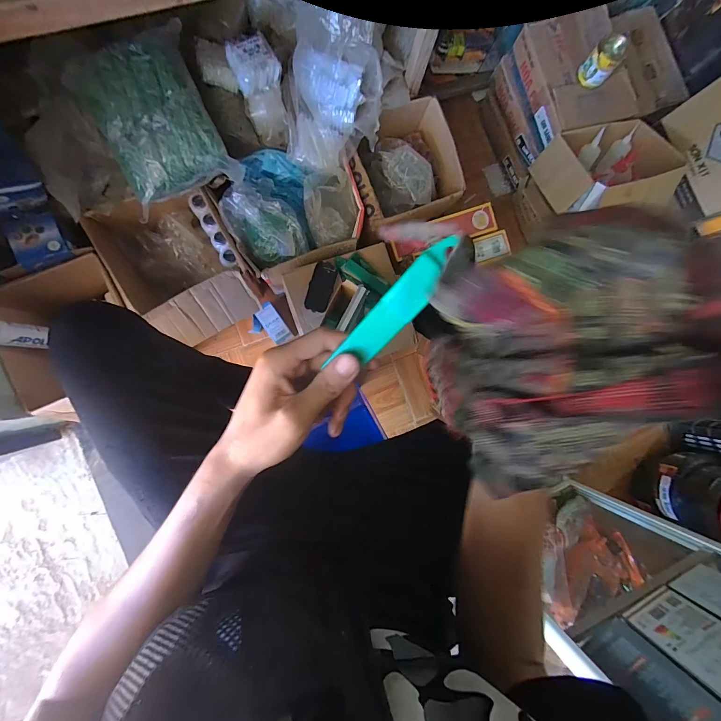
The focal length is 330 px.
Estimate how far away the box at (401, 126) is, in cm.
86.0
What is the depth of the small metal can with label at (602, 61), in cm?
84.6
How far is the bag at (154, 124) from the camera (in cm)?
62.9
